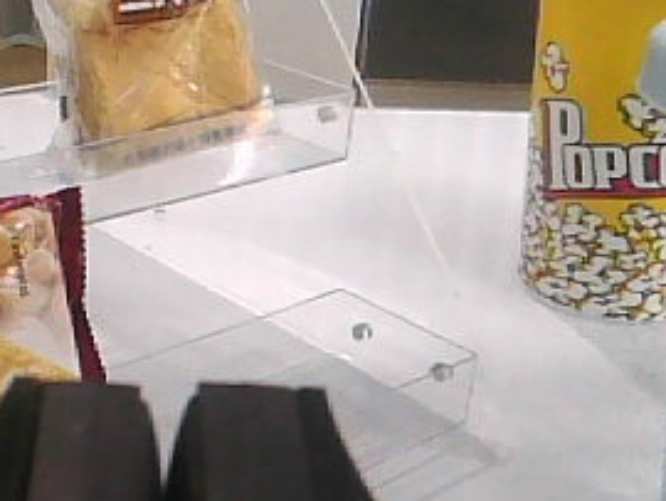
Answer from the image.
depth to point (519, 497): 48.5cm
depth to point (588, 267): 63.1cm
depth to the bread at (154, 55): 47.0cm
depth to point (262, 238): 70.0cm
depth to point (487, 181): 82.3cm
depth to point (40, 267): 37.4cm
